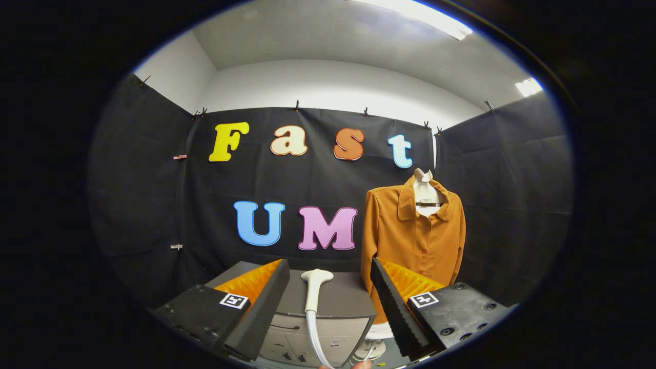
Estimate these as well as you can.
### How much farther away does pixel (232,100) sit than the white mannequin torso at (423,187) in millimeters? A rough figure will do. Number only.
507

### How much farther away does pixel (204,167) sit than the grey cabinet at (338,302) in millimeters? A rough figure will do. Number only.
456

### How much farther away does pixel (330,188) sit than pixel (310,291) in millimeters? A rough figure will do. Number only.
604

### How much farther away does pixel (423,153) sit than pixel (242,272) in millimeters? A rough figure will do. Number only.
682

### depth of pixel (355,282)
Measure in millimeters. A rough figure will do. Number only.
526

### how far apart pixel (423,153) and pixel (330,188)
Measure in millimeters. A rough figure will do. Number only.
842

